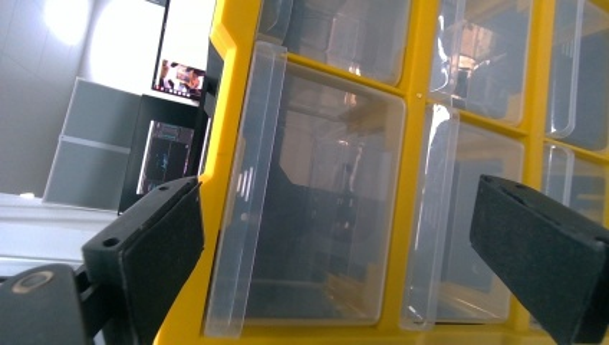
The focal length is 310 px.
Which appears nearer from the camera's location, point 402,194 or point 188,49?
point 402,194

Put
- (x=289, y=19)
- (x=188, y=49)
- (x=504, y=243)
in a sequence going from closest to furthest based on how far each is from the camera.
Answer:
(x=504, y=243), (x=289, y=19), (x=188, y=49)

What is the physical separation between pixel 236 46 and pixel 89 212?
1.841 m

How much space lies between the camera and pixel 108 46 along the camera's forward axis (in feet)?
9.612

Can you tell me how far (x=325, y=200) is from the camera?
0.483 ft

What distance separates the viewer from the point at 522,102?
199mm

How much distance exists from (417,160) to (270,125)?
0.264 feet

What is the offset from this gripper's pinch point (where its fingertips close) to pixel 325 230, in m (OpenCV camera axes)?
(-0.001, 0.021, 0.034)

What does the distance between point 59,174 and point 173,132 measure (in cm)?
64.0

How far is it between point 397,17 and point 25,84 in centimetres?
348.1

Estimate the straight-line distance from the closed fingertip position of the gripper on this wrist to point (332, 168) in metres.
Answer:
0.038

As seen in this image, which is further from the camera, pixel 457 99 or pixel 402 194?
pixel 457 99

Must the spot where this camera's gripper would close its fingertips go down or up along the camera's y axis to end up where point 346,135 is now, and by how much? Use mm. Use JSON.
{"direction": "up", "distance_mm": 24}

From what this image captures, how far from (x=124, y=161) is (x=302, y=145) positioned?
188.7 cm

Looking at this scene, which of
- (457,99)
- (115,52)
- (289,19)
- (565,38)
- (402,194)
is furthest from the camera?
(115,52)

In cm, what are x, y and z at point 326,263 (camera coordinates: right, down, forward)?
(1.1, 4.3, 14.5)

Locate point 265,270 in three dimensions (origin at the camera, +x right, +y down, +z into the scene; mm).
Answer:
(-17, 43, 135)

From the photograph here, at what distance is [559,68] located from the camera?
0.202 m

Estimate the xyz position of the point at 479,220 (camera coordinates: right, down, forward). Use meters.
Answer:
(0.054, 0.015, 0.095)

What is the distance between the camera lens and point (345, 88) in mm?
152

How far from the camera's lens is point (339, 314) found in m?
0.144

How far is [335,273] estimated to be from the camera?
146mm

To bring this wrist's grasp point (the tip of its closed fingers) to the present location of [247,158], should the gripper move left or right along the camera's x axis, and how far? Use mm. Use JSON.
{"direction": "left", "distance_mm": 33}

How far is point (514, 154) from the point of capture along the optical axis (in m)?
0.193

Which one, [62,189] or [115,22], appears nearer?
[62,189]

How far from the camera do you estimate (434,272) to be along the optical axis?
0.499 feet

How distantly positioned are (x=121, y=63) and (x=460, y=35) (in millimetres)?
3478
